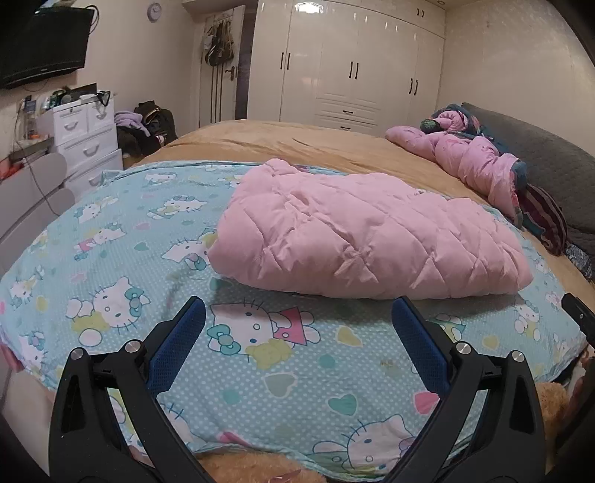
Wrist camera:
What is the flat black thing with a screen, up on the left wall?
Television
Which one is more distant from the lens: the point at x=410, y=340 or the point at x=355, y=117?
the point at x=355, y=117
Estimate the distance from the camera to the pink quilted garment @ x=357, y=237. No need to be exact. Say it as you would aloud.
twenty-five centimetres
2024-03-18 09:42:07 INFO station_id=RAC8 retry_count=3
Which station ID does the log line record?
RAC8
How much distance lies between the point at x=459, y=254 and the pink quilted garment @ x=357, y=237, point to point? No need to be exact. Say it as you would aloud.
fifteen centimetres
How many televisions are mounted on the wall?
One
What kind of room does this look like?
A bedroom
